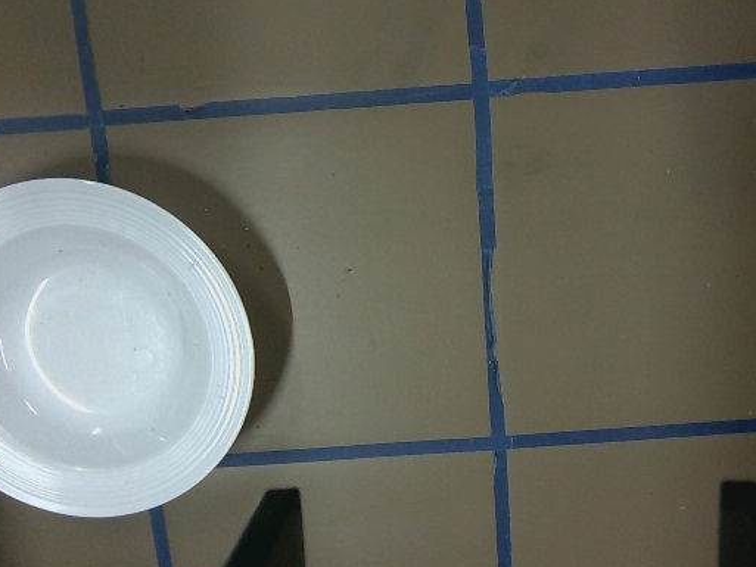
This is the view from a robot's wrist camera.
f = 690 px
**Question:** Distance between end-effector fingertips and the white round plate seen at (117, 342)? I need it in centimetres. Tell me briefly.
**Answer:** Estimated at 37.9 cm.

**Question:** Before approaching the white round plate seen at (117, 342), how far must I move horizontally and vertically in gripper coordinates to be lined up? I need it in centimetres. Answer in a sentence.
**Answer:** It's 23.8 cm to the left and 3.4 cm down in the gripper's frame.

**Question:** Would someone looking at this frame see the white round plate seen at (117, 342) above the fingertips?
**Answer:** Yes.

